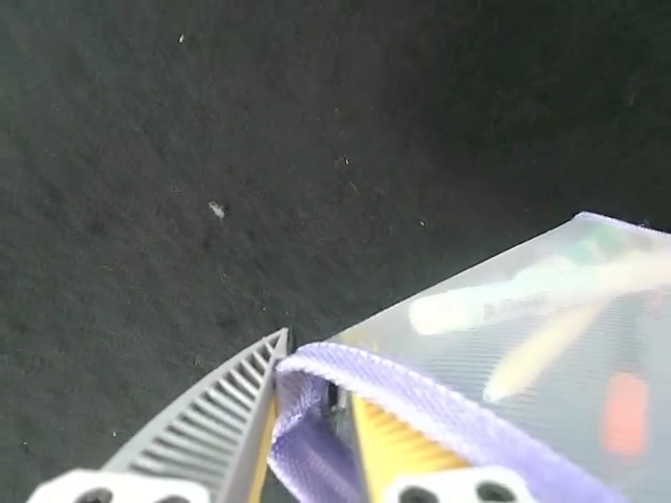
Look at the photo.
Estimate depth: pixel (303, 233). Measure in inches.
It's about 10.4 inches away.
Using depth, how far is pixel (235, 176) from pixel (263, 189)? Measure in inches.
Close to 0.7 inches.
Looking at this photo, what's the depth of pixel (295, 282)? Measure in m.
Maybe 0.269 metres.
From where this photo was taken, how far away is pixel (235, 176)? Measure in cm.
It's roughly 26.2 centimetres from the lens.
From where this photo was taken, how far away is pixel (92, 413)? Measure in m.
Close to 0.298 metres.
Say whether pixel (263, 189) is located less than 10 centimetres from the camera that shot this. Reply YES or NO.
NO.
